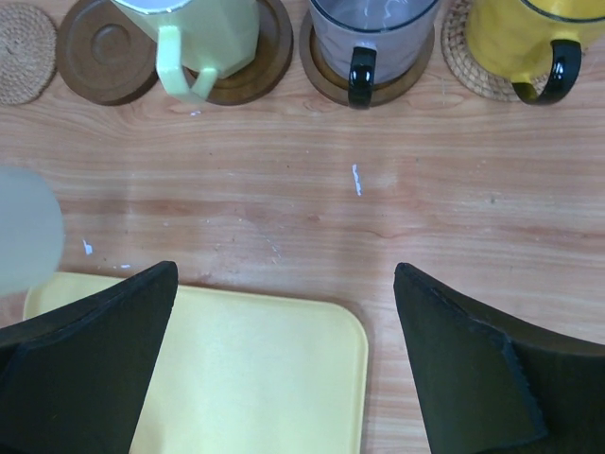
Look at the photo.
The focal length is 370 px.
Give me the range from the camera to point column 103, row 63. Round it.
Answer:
The image puts point column 103, row 63 at a depth of 13 inches.
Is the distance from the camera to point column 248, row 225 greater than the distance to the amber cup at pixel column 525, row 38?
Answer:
Yes
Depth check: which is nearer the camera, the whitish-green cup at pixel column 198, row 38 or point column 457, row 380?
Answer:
In the comparison between the whitish-green cup at pixel column 198, row 38 and point column 457, row 380, the closer to the camera is point column 457, row 380.
